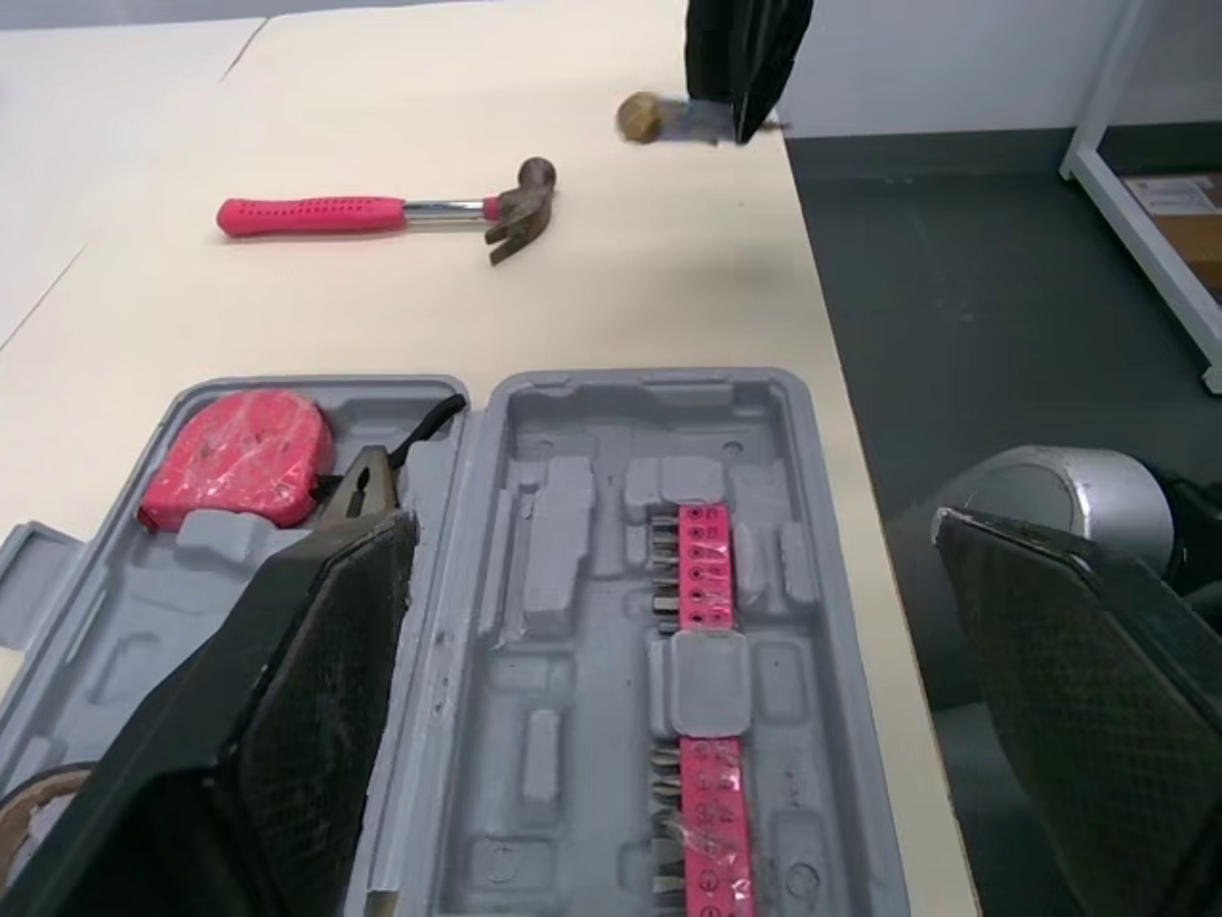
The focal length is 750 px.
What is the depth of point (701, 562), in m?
0.234
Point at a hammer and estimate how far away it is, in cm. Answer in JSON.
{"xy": [520, 214], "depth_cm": 37.2}
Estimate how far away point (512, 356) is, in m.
0.323
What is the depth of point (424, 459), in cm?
26.9
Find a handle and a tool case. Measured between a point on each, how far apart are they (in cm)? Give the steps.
Handle: pixel (316, 214), depth ≈ 38.7 cm
Tool case: pixel (537, 692), depth ≈ 21.8 cm
Difference in the image plane ≈ 23.7 cm
Depth difference = 38.7 - 21.8 = 16.9 cm
Total distance = √(difference in the image plane² + depth difference²) = √(23.7² + 16.9²) = 29.1 cm
